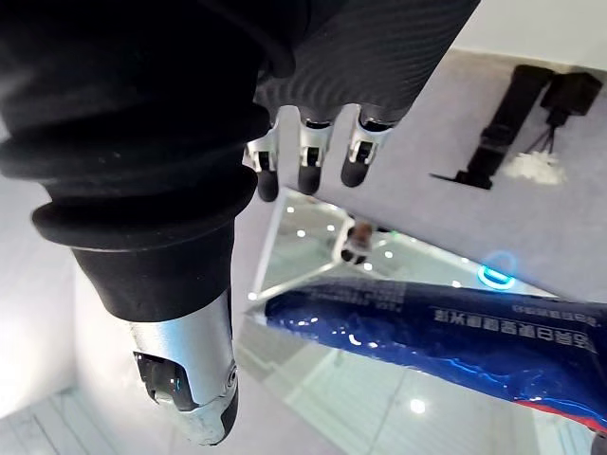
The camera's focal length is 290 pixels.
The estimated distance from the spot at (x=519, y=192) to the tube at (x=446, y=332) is 479mm.
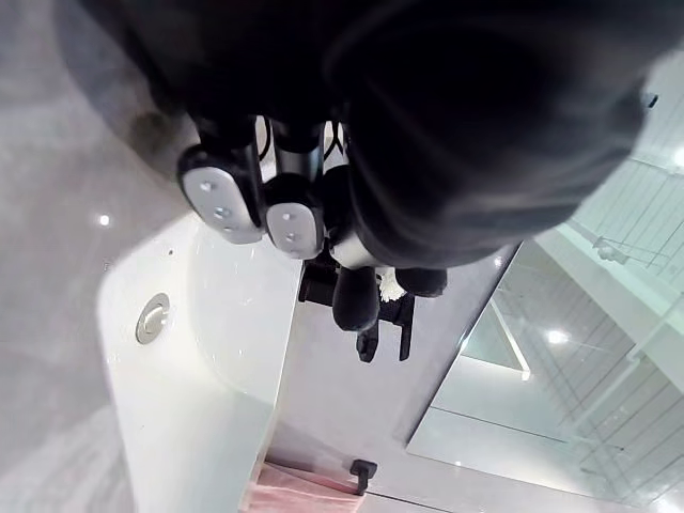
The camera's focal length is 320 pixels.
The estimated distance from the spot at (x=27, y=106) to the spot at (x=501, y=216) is 109mm.
